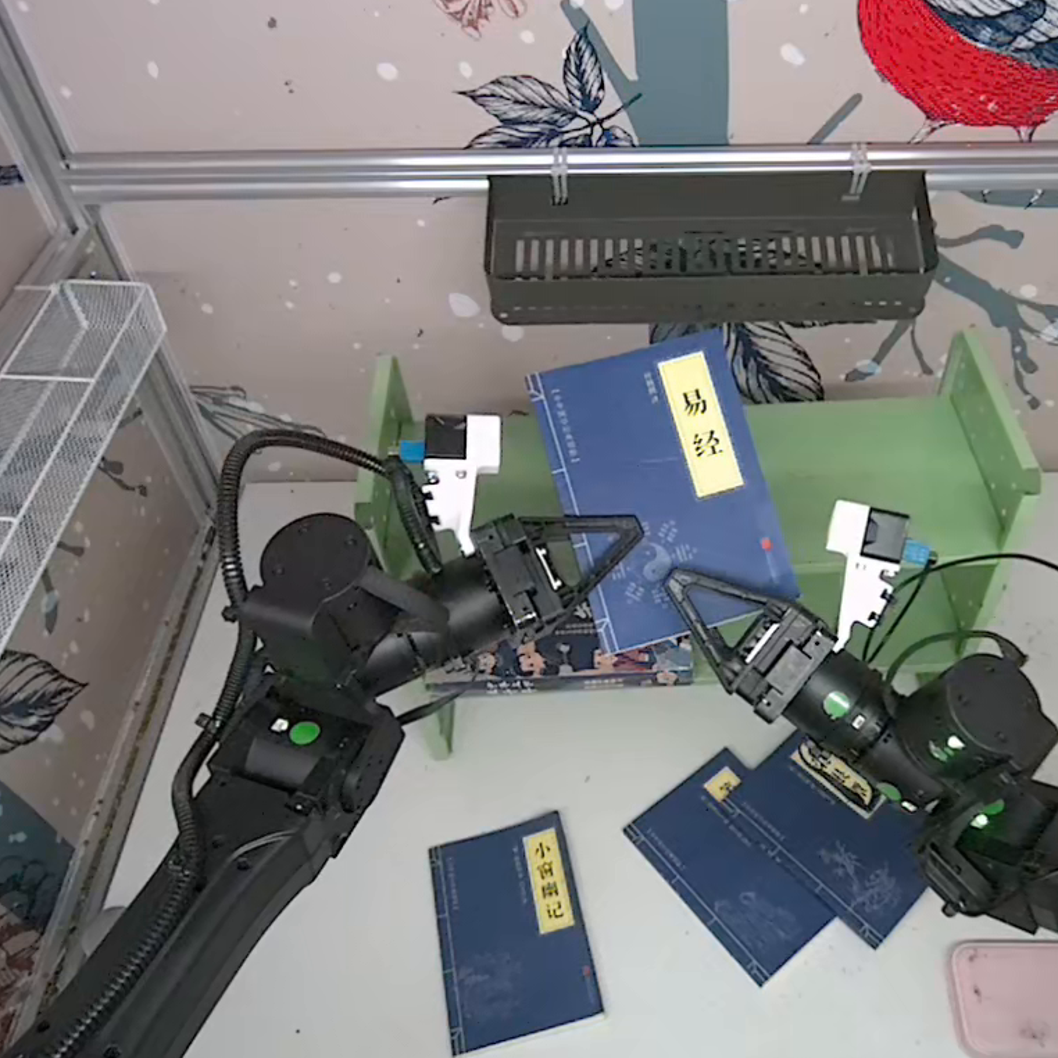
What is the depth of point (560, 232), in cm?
95.5
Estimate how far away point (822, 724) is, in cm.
60.1
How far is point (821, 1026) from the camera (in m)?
0.829
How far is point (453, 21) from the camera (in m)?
0.873
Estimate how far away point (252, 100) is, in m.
0.909
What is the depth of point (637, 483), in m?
0.633
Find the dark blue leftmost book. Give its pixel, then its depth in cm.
(517, 949), 86.5 cm
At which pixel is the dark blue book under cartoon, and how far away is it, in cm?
(717, 836), 92.8 cm
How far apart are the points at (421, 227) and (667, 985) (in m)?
0.755
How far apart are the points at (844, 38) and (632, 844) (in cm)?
74.5
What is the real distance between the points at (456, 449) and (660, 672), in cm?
34.2
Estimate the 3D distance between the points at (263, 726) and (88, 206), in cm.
67.7
